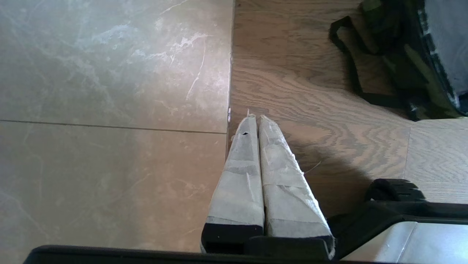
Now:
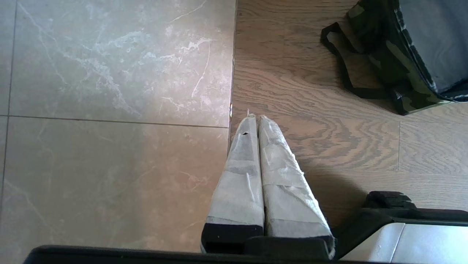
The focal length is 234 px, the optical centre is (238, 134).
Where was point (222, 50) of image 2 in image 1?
[218, 47]
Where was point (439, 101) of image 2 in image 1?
[459, 116]
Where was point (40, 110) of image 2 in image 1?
[23, 113]
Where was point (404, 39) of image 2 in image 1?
[426, 45]
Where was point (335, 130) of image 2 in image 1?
[341, 137]
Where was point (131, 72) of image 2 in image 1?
[119, 72]
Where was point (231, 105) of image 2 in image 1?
[230, 109]
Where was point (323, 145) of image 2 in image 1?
[326, 152]
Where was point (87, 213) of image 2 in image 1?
[82, 220]
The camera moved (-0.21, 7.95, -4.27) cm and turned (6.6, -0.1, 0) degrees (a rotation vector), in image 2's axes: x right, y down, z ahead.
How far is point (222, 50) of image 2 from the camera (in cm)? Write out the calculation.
Match in image 1: (218, 47)
Lens distortion: small
Corrected for the turn = (218, 47) rotated by (-6.6, 0.1, 0) degrees = (219, 77)
Shift in y = 77 - 50 = 27 px
Pixels from centre = 77 - 134 = -57 px
Depth = (focal length * move down - pixels from centre * move ahead) / shift = (234 * 7.95 - (-57) * (-4.27)) / 27 = (1860.3 - 243.39) / 27 = 1616.91 / 27 = 59.9 cm
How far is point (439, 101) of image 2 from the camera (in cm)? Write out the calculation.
Match in image 1: (459, 116)
Lens distortion: small
Corrected for the turn = (459, 116) rotated by (-6.6, 0.1, 0) degrees = (459, 143)
Shift in y = 143 - 101 = 42 px
Pixels from centre = 143 - 134 = 9 px
Depth = (focal length * move down - pixels from centre * move ahead) / shift = (234 * 7.95 - 9 * (-4.27)) / 42 = (1860.3 - (-38.43)) / 42 = 1898.73 / 42 = 45.2 cm
